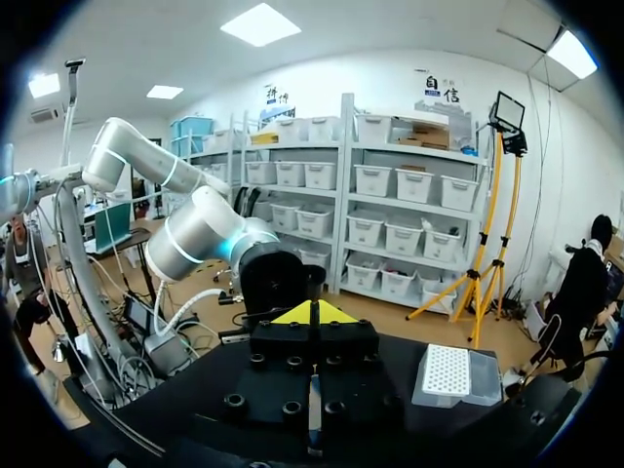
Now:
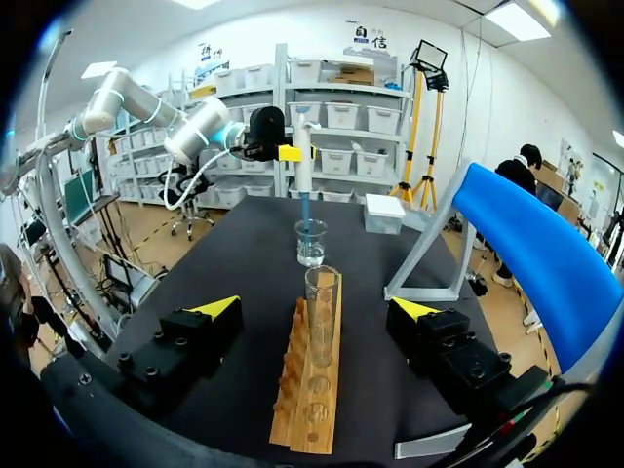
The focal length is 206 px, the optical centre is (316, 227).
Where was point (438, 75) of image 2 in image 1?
[516, 136]
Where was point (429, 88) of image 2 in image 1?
[506, 151]
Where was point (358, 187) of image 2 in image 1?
[422, 269]
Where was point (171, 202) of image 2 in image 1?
hidden
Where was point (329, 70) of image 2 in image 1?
[400, 128]
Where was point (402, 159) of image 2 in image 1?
[474, 241]
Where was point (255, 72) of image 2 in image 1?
[320, 124]
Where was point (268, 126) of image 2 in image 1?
[263, 292]
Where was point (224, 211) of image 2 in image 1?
hidden
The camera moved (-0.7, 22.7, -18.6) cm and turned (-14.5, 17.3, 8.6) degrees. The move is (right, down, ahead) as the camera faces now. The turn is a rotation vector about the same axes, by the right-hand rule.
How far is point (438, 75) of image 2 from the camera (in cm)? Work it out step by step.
Same point in image 1: (516, 136)
Lens distortion: too large to triangulate
Estimated depth ≈ 120.5 cm
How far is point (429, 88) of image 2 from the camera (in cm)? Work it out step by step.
Same point in image 1: (506, 151)
Lens distortion: too large to triangulate
Estimated depth ≈ 145.2 cm
